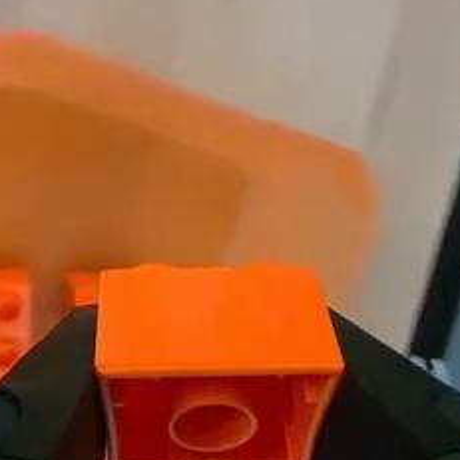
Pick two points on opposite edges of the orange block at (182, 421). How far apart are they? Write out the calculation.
Actual size ≈ 2.8 cm
Edge pixels: (108, 421), (319, 421)
Size in the image = 319 - 108 = 211 px
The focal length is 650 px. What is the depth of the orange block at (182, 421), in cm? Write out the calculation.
Distance = focal length * actual size / size in the image = 650 * 2.8 / 211 = 8.6 cm
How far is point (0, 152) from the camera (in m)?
0.226
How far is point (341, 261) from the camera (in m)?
0.276
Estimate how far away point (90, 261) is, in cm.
24.3
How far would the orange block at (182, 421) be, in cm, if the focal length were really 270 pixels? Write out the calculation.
Distance = focal length * actual size / size in the image = 270 * 2.8 / 211 = 3.6 cm
